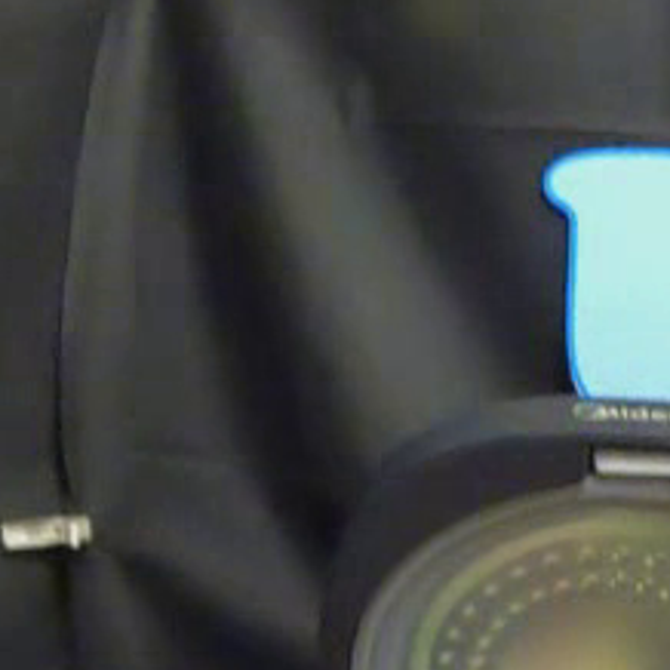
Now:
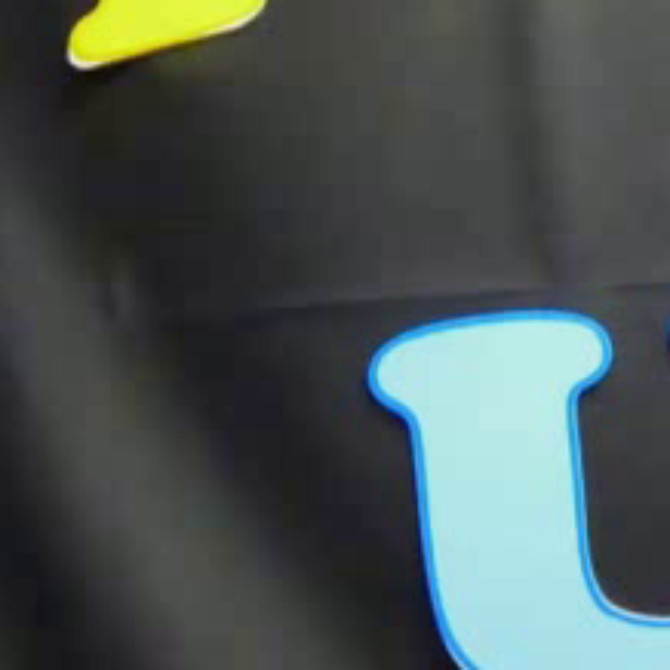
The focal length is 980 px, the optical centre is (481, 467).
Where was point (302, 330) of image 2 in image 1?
[495, 142]
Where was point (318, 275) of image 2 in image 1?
[510, 104]
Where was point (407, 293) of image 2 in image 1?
[576, 126]
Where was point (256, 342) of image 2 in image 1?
[459, 145]
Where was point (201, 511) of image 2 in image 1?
[402, 270]
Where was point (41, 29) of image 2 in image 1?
out of view
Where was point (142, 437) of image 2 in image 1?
[363, 213]
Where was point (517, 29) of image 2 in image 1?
out of view
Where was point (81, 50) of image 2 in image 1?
out of view
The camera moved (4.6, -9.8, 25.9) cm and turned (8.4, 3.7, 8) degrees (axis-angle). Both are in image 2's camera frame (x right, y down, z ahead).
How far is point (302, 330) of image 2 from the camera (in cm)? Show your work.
Match in image 1: (495, 142)
Lens distortion: too large to triangulate
Estimated depth ≈ 68.0 cm
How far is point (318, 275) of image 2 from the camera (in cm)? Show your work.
Match in image 1: (510, 104)
Lens distortion: too large to triangulate
Estimated depth ≈ 68.1 cm
